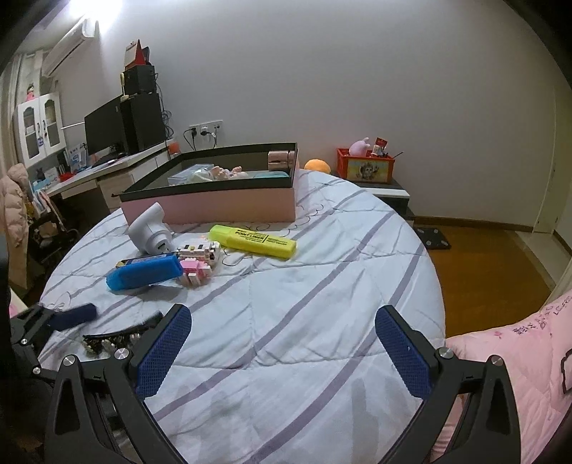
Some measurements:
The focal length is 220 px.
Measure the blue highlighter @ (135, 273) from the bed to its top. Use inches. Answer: It stands 1.2 inches high.
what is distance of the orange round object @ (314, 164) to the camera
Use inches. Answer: Approximately 43.5 inches.
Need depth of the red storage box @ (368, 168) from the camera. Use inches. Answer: Estimated at 44.7 inches.
